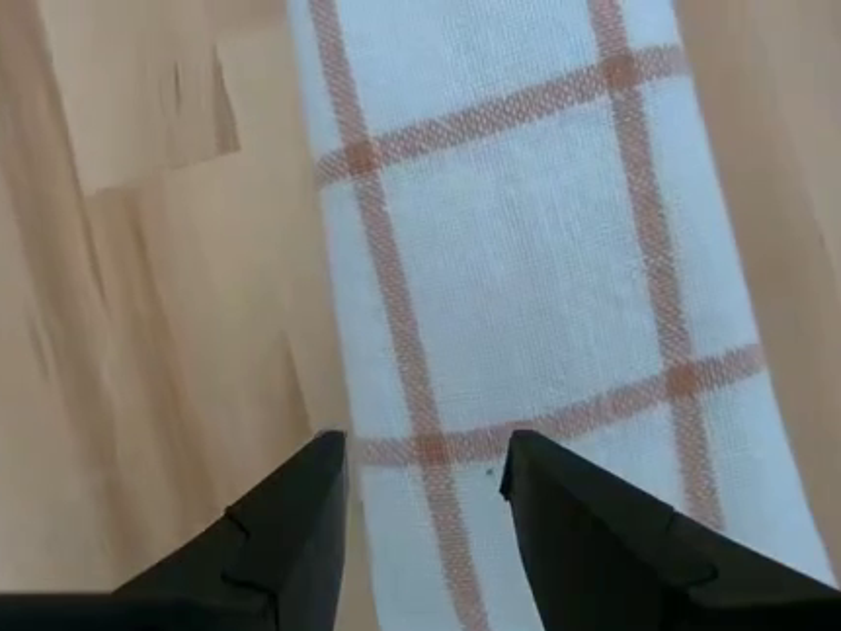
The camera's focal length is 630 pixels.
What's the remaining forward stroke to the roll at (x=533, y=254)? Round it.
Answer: Around 6cm forward.
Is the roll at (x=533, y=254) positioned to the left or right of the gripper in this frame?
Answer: Easy: right.
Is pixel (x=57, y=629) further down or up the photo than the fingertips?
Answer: In the photo, pixel (x=57, y=629) appears further down.
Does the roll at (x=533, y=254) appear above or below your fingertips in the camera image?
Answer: The roll at (x=533, y=254) appears above the fingertips in the camera image.
